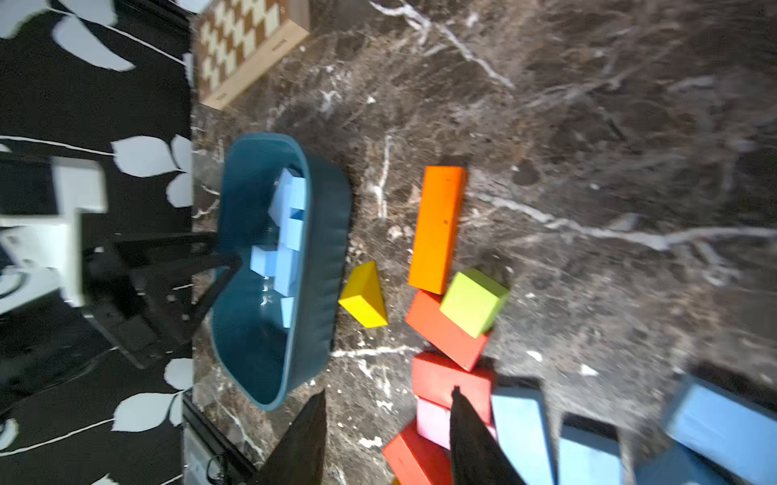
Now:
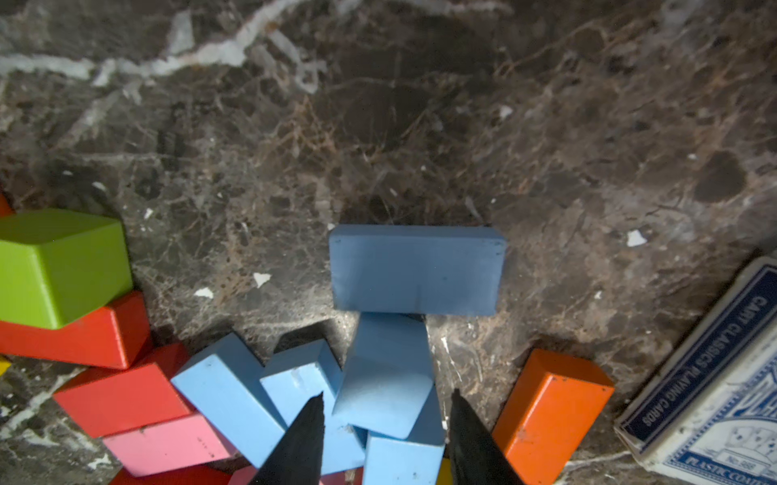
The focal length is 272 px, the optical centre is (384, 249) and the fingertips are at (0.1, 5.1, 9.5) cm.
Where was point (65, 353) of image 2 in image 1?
[439, 342]
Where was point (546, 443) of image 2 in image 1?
out of view
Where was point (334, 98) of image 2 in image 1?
[736, 295]
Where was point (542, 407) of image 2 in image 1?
out of view
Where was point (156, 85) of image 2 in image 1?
[587, 239]
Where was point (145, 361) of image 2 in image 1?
[478, 373]
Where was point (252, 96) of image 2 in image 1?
[657, 268]
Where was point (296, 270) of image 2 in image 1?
[623, 382]
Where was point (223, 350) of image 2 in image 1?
[539, 400]
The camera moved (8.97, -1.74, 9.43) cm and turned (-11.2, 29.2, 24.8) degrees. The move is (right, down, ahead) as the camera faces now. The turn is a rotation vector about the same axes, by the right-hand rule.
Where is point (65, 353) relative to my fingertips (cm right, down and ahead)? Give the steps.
Match in image 1: (439, 342)
Lens distortion: small
Corrected for the turn = (439, 342) rotated by (11.2, -29.2, -24.8) degrees = (324, 286)
Shift in x = 324 - 65 = 259 px
Pixels from centre = 324 - 384 = -60 px
Depth = (focal length * move right - pixels from centre * move ahead) / shift = (272 * 8.97 - (-60) * 9.43) / 259 = (2439.84 - (-565.8)) / 259 = 3005.64 / 259 = 11.6 cm
Right of the camera: about -13.7 cm
Down from the camera: about 4.1 cm
Offset = (right, down, depth) - fingertips = (-13.7, 4.1, 11.6) - (0.1, 5.1, 9.5) = (-13.8, -1.0, 2.1) cm
If I closed now, would that point be between the fingertips? no
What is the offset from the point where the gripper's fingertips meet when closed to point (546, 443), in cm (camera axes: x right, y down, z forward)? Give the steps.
Match in image 1: out of view, so can't triangulate
Estimated depth: about 12.0 cm
Right of the camera: about 7.2 cm
Down from the camera: about 8.0 cm
Offset = (right, down, depth) - fingertips = (7.2, 8.0, 12.0) - (0.1, 5.1, 9.5) = (7.1, 2.9, 2.5) cm
If I closed now, would that point be between the fingertips? no
